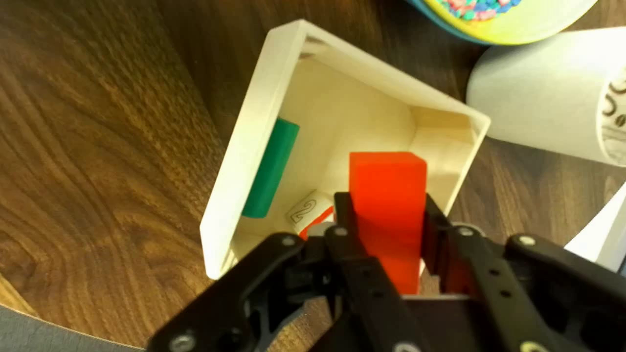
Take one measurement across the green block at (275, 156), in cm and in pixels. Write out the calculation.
Physical span: about 6.3 cm
Edges: (253, 218), (288, 122)
Span in pixels = sqrt((288 - 253)^2 + (218 - 122)^2) = 102 px
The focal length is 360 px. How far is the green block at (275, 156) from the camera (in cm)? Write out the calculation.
Distance from the camera = focal length * physical span / span in pixels = 360 * 6.3 / 102 = 22.2 cm
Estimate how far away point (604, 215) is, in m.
0.41
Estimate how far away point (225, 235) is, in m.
0.18
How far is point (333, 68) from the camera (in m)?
0.23
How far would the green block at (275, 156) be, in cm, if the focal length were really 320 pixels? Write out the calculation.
Distance from the camera = focal length * physical span / span in pixels = 320 * 6.3 / 102 = 19.8 cm
